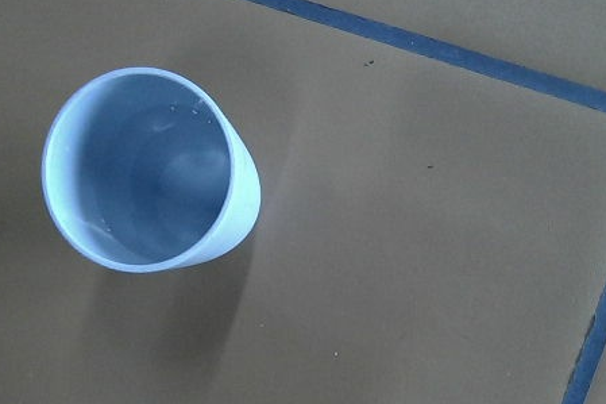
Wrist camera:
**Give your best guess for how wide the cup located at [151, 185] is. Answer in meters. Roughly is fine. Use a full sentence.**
Edge to edge, the cup located at [151, 185] spans 0.08 meters.

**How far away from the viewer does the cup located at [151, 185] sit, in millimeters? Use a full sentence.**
The camera sees the cup located at [151, 185] at a depth of 325 millimeters.

